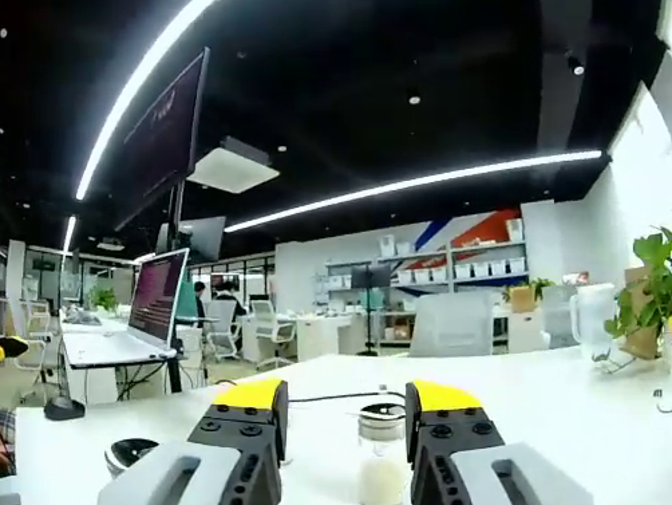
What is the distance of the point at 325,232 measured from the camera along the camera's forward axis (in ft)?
18.831

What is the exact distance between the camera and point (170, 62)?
1.719 meters

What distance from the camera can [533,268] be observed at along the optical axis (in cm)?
392.1

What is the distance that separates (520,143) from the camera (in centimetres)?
292.8

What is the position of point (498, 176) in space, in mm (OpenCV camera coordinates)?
(2593, -1236, 3867)

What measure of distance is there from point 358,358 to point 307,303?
4397 mm

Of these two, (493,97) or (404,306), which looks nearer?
(493,97)

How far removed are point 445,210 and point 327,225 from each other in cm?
235.1

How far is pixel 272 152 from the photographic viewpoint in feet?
11.087

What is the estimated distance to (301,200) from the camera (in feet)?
15.395

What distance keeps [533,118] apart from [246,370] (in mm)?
4747

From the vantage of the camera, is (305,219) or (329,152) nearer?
(329,152)

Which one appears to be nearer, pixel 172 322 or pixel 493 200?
pixel 172 322

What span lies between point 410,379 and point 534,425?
17.29 inches

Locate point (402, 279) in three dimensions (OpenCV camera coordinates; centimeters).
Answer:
(127.1, 51.5, 531.1)

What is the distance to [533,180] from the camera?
3.778 meters

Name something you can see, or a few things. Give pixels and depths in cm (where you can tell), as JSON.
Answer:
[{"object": "white table", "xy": [565, 403], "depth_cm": 34.3}, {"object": "small glass seasoning bottle", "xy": [382, 465]}, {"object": "laptop", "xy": [150, 316], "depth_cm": 61.0}]

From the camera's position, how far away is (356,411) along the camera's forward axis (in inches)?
20.53
